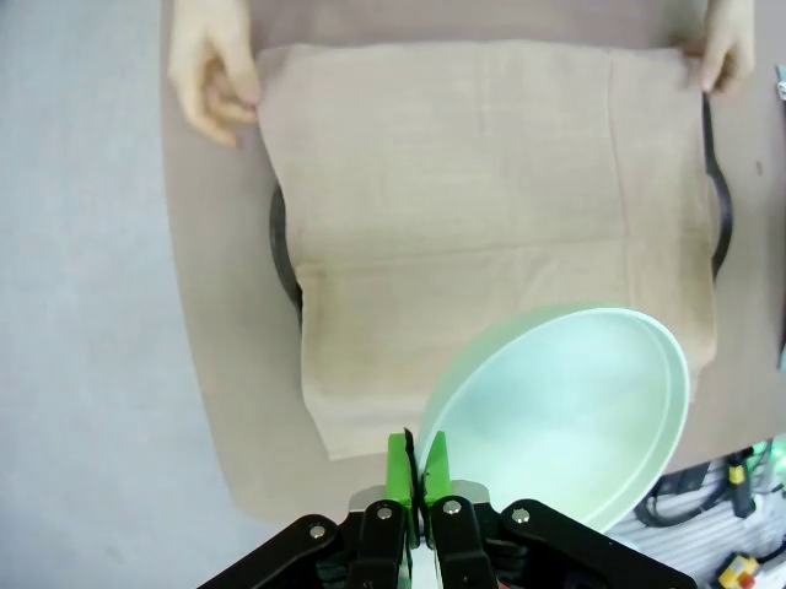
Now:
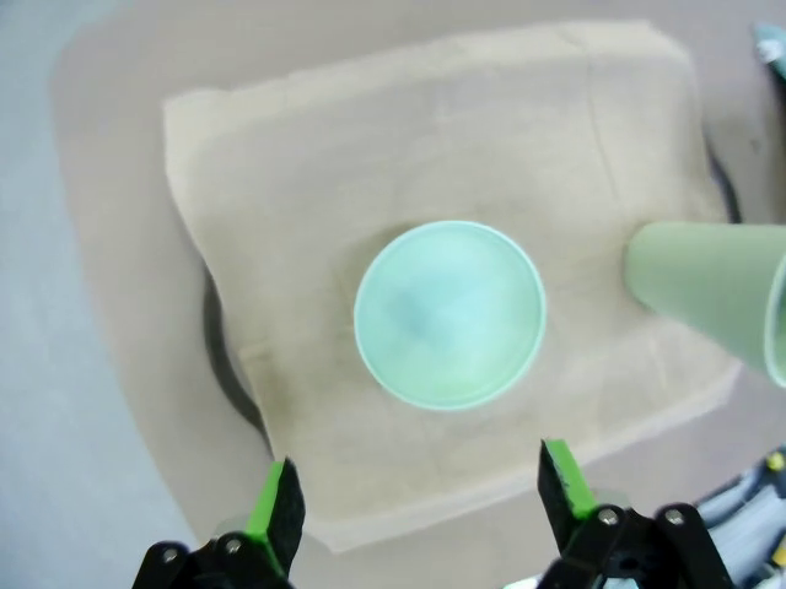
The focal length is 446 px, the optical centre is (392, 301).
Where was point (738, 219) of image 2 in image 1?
[729, 221]
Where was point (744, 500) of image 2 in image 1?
[702, 508]
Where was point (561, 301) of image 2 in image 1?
[566, 252]
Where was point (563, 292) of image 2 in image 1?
[569, 245]
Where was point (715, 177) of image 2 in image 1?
[715, 182]
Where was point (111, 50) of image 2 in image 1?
out of view
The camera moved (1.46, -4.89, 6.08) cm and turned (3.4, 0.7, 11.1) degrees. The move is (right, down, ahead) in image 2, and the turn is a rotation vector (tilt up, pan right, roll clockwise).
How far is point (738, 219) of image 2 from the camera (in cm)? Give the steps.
In image 1: (729, 221)
Lens distortion: too large to triangulate
Estimated depth ≈ 28.4 cm
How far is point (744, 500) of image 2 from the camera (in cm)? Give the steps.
In image 1: (702, 508)
Lens distortion: too large to triangulate
Estimated depth ≈ 55.4 cm
